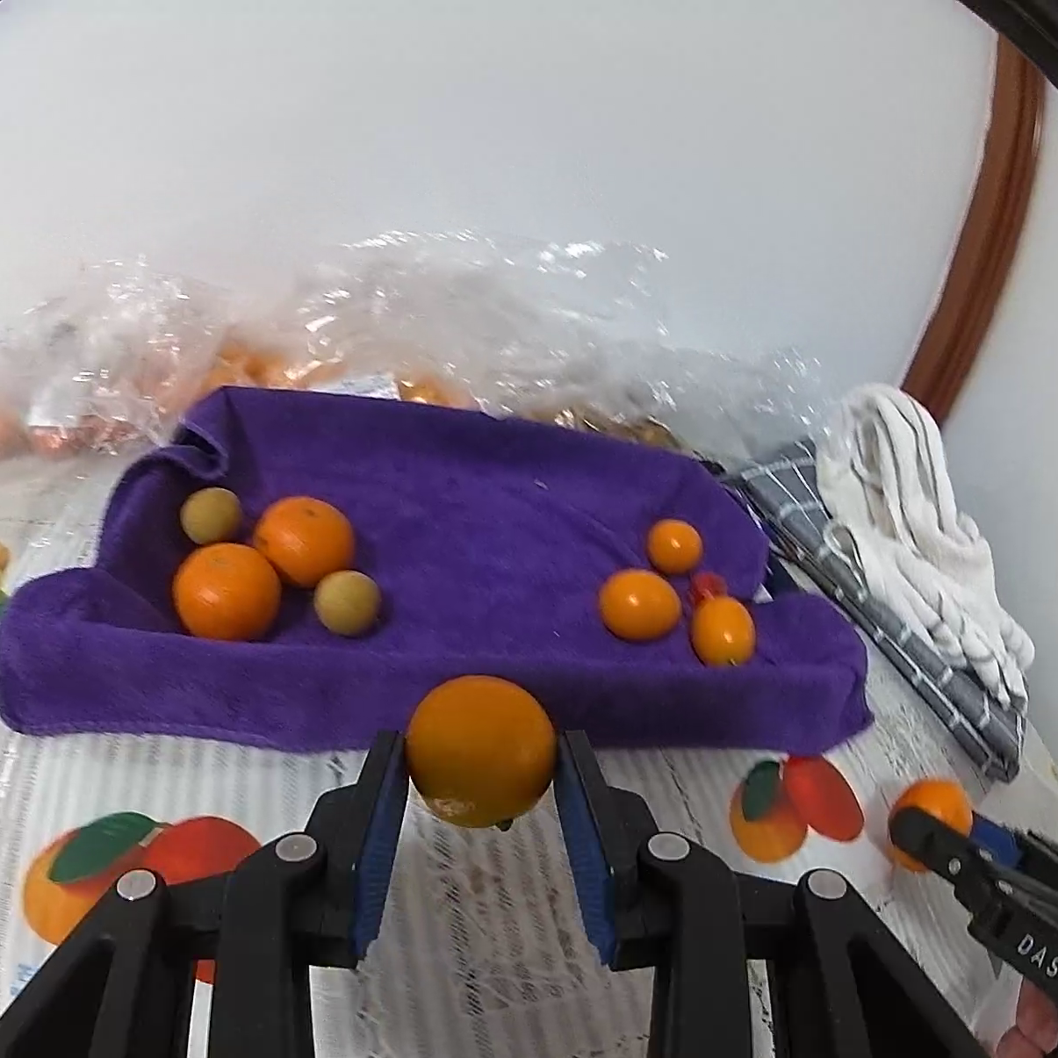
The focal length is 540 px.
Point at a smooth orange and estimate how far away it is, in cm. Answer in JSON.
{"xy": [480, 751], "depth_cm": 10.3}
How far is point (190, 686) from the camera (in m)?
0.15
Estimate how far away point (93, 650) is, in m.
0.13
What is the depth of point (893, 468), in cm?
31.7
